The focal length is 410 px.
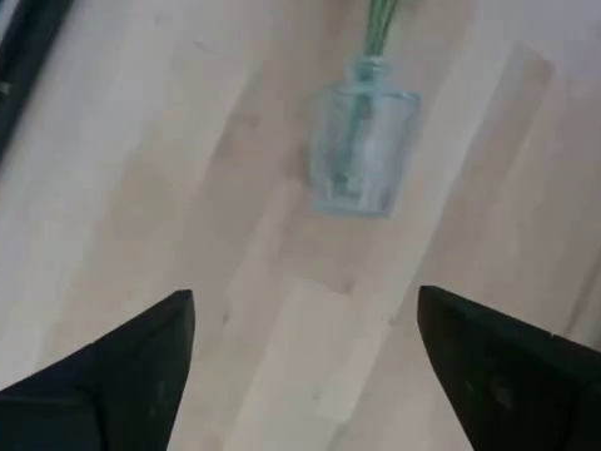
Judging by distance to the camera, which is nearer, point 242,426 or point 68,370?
point 68,370

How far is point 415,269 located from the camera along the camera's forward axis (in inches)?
13.42

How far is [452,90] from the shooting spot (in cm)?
33.4

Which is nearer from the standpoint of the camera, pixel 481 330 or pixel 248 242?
pixel 481 330

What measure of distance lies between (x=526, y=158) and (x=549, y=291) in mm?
130

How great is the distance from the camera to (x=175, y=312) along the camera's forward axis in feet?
0.28

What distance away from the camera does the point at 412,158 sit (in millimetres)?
327

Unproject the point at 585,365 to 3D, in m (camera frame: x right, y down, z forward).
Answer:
(0.044, 0.022, 0.066)

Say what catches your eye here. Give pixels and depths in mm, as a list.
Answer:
- vase [364,158]: 312 mm

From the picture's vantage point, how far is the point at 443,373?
0.10 m

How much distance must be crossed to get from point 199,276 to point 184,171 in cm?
7.2

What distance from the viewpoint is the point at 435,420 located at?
0.37 m

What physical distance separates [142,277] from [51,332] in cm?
6.5

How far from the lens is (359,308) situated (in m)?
0.33

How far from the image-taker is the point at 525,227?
1.247 feet

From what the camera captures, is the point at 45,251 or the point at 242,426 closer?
the point at 45,251

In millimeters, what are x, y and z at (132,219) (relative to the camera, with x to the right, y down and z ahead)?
(-109, -4, 254)

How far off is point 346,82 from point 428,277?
0.17 m
